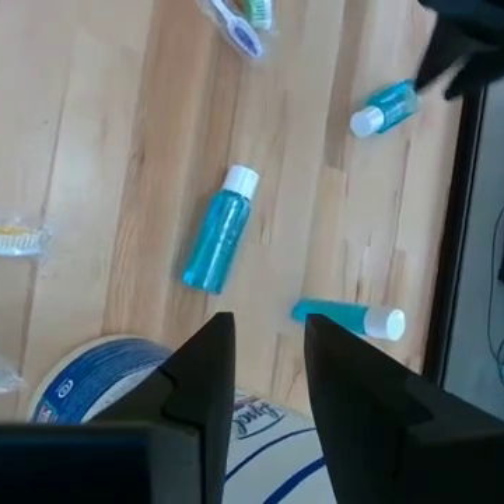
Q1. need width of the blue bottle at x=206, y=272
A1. Something like 0.026 m.

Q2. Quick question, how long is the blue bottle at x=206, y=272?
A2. About 0.091 m.

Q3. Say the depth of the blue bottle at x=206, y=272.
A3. It's roughly 0.308 m from the lens.

